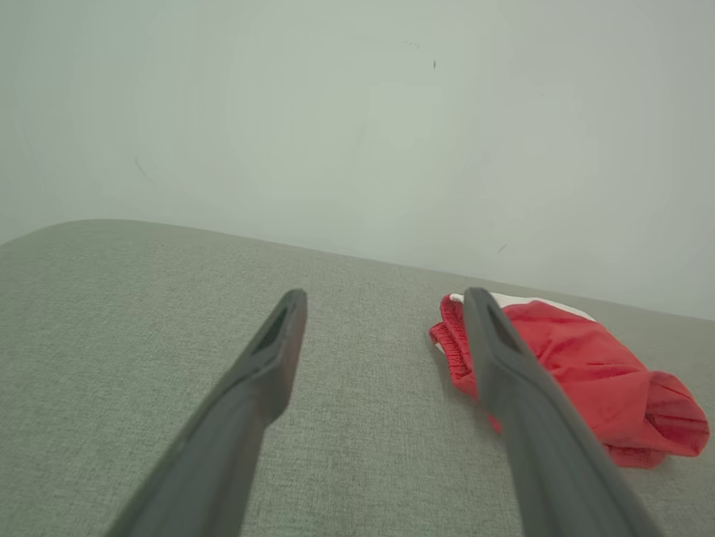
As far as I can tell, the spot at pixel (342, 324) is 336mm from the camera.
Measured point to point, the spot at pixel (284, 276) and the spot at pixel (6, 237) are 572mm apart.
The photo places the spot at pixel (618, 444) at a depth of 233mm.
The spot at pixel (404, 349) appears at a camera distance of 317mm.
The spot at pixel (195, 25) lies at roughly 539mm from the camera.
